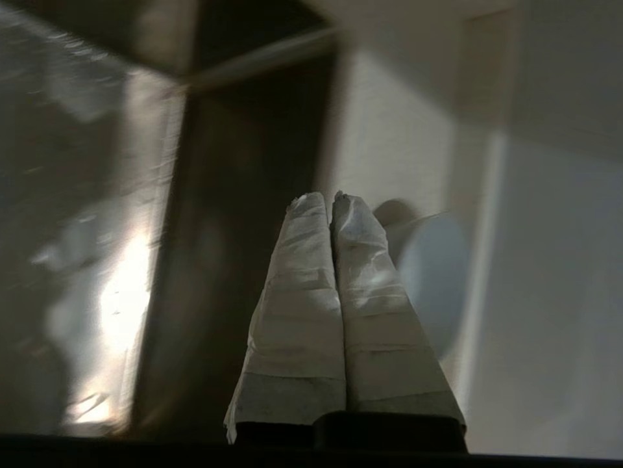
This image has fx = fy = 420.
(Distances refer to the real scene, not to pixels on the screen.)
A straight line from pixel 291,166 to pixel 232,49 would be 14.4 centimeters long.
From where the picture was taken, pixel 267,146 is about 35.8 centimeters away.
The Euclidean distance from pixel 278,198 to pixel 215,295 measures 11.5 centimeters.
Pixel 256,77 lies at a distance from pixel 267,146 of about 7.1 centimeters.
